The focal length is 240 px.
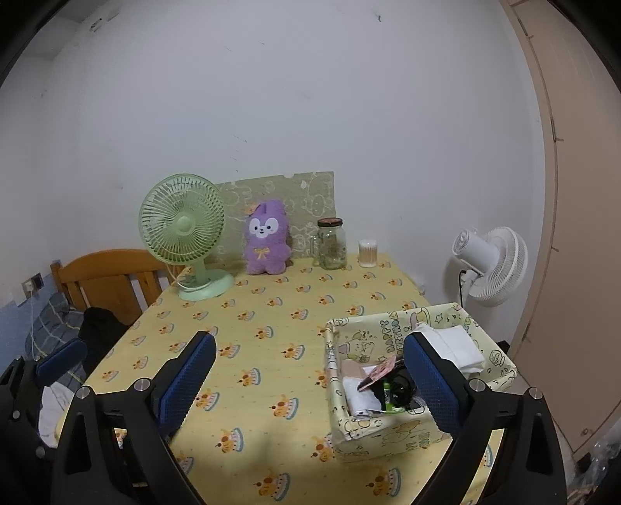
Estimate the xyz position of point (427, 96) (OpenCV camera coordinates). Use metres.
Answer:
(0.414, -0.595, 0.594)

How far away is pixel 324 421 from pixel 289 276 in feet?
1.502

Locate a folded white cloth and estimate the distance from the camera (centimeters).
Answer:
[458, 345], 21.9 centimeters

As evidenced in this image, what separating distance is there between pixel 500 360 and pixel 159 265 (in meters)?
0.967

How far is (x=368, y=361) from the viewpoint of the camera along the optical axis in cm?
31.1

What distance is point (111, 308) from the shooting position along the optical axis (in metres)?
0.823

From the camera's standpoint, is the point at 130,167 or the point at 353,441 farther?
the point at 130,167

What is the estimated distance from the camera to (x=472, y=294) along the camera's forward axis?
676 millimetres

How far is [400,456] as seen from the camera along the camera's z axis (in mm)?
190

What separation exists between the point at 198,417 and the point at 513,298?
1383mm

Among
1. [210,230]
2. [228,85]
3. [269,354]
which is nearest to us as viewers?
[269,354]

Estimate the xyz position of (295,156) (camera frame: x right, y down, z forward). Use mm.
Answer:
(-40, -344, 685)

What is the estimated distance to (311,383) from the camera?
1.040 feet

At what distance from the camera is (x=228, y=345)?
0.410 meters

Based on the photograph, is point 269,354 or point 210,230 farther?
point 210,230

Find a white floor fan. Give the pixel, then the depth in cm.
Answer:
(489, 266), 62.2 cm

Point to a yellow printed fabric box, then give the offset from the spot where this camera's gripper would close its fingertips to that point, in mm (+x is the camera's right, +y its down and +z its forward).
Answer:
[392, 431], offset (71, 104, 31)

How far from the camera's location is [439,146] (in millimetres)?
664

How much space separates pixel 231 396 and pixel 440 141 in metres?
0.921

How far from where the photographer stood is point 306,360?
1.198ft
